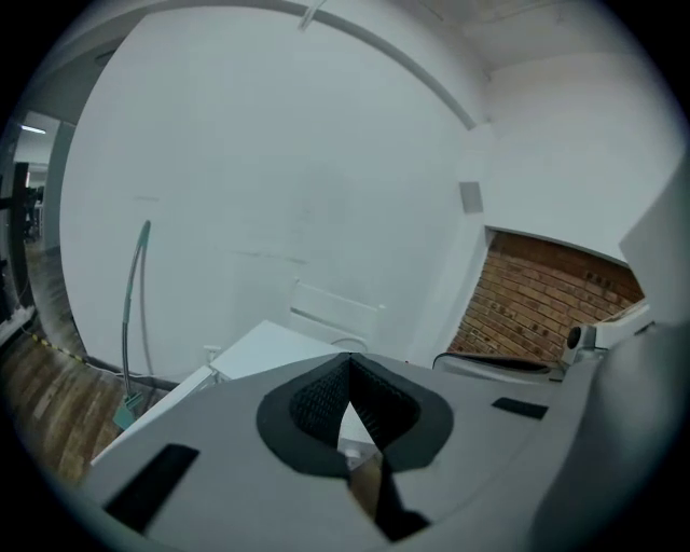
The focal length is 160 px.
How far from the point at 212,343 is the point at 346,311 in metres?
0.63

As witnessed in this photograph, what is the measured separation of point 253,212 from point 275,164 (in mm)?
195

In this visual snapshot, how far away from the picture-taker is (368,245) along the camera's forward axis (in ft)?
2.43

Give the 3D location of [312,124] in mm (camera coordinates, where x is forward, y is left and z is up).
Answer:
(493, 135, 580)

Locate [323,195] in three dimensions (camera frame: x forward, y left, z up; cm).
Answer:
(60.4, 9.1, 31.0)

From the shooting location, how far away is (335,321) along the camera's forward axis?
1.874ft

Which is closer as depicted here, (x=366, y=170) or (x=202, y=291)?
(x=202, y=291)

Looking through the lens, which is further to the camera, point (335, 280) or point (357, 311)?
point (335, 280)

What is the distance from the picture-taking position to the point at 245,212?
514 mm

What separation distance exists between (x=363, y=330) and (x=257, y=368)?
1.172ft

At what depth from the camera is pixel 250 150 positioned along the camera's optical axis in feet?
1.47

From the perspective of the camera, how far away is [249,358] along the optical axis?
0.37 meters

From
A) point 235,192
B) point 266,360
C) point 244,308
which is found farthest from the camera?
point 244,308

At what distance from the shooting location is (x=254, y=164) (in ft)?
1.55

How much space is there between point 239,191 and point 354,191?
1.454 feet

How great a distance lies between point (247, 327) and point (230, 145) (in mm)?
727

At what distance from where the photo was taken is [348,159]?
0.59 metres

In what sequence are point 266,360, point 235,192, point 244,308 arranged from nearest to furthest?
point 266,360, point 235,192, point 244,308

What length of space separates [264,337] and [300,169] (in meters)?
0.60

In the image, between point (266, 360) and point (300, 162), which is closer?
point (266, 360)

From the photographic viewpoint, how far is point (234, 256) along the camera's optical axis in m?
0.54

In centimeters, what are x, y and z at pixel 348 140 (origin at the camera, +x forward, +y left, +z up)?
(56.3, -0.7, 55.1)

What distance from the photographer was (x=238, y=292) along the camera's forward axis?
1.915 feet
